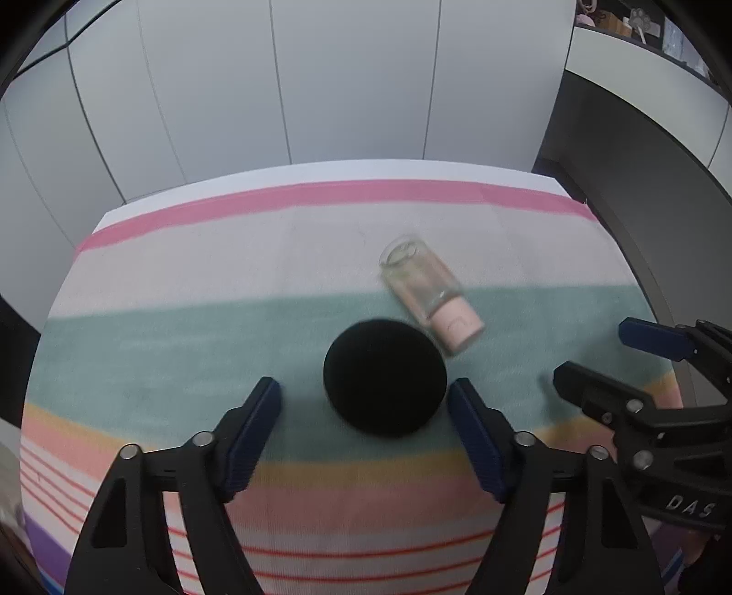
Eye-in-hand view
Q: If the camera can't move and both are equally far away, which of the black round disc or the pink cap @ [456, 323] would need a more telephoto setting to fill the picture?
A: The pink cap.
Q: If claim one is that the pink cap @ [456, 323] is narrower than the black round disc and claim two is that the pink cap @ [456, 323] is wider than the black round disc, which is mistaken, claim one or claim two?
A: Claim two.
